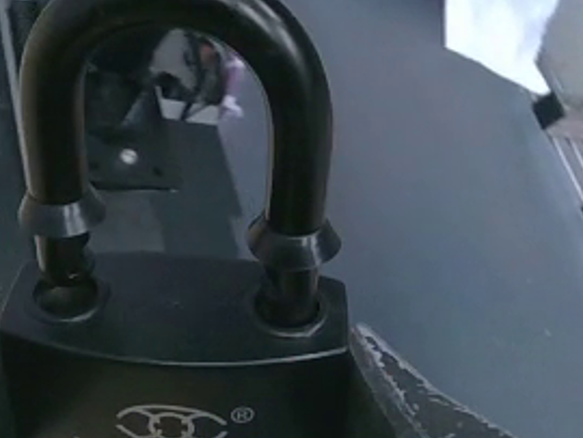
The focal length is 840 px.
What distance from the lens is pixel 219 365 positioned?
0.392 ft

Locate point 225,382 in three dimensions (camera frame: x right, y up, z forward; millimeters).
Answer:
(-10, -23, 120)

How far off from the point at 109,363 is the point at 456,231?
0.542m

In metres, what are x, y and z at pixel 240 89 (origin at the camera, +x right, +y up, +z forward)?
(-0.035, 0.087, 0.565)

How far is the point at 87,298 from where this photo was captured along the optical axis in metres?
0.126

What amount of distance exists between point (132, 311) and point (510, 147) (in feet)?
2.207

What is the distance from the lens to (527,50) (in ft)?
2.753

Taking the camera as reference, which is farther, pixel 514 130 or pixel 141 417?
pixel 514 130

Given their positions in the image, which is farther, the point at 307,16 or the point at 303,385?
the point at 307,16

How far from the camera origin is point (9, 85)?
1.499 ft

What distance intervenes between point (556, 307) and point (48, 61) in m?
0.622

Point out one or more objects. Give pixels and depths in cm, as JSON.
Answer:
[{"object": "black padlock", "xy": [178, 417], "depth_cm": 12.1}]

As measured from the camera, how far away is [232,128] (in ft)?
1.777

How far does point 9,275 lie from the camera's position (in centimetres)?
40.0

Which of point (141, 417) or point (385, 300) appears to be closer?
point (141, 417)

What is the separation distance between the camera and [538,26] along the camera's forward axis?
851 millimetres

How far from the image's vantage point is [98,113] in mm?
466

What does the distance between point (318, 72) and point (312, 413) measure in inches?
1.97
